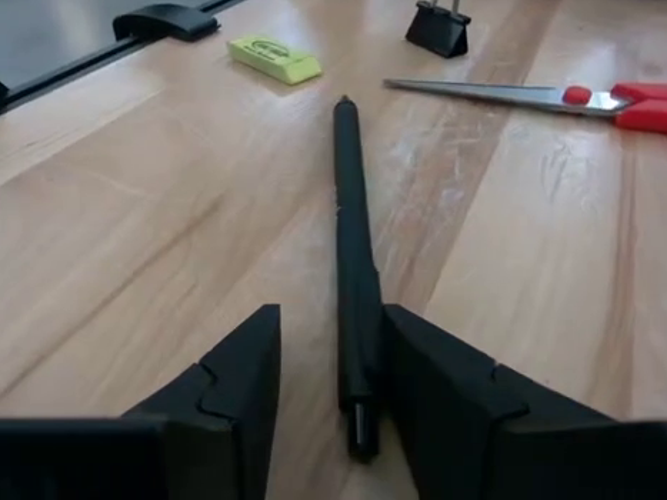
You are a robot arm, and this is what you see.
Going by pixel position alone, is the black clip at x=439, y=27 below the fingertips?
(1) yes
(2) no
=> (2) no
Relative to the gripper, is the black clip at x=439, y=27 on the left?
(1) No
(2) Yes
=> (1) No
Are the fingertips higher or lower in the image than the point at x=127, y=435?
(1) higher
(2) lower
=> (1) higher
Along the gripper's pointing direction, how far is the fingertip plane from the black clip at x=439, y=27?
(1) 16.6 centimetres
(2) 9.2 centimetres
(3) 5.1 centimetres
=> (1) 16.6 centimetres
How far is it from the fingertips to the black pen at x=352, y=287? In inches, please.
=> 0.5 inches
